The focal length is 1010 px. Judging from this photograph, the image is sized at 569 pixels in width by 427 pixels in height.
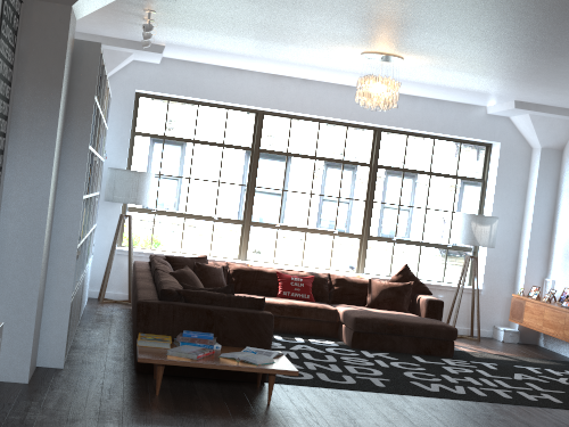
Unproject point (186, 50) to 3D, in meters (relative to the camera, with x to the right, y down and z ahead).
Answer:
(-1.11, -1.84, 11.56)

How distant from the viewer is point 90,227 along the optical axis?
9971mm

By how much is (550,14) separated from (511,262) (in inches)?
254

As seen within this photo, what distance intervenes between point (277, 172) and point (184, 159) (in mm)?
1177

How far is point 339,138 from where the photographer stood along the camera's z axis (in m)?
13.1

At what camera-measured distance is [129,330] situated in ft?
32.5

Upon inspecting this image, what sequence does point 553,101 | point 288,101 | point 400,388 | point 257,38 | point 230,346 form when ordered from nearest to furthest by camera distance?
point 230,346 → point 400,388 → point 257,38 → point 553,101 → point 288,101

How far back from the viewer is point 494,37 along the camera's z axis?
827 cm

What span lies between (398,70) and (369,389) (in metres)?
4.09

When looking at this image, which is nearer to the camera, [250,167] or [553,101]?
[553,101]

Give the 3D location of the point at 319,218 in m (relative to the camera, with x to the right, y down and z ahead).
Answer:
(0.45, 0.06, 13.09)

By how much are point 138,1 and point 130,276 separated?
169 inches

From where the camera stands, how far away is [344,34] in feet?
30.0

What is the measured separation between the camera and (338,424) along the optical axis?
668cm

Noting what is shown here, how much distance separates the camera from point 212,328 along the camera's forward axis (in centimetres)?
776

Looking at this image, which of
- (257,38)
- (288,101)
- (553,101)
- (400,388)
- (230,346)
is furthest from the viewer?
(288,101)

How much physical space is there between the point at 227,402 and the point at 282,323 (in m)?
4.03

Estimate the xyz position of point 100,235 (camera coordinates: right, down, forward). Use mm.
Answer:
(-2208, 264, 12348)

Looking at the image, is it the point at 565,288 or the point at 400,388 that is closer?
the point at 400,388

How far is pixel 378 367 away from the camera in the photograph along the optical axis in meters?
9.36

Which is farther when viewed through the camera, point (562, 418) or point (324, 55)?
point (324, 55)

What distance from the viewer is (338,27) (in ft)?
29.0

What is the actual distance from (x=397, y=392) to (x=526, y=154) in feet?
19.5
